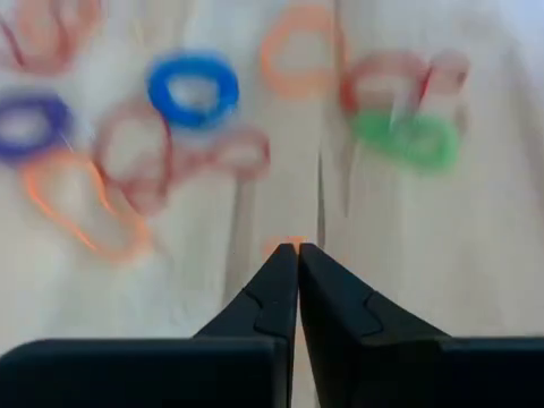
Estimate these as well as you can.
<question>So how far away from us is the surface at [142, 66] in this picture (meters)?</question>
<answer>0.223 meters</answer>
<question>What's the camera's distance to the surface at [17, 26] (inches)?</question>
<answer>9.1 inches</answer>
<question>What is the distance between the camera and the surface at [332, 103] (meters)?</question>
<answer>0.218 meters</answer>
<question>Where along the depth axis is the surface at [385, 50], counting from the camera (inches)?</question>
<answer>9.3 inches</answer>
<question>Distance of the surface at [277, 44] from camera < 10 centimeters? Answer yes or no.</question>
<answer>no</answer>
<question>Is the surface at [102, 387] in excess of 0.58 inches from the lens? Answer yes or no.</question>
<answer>yes</answer>
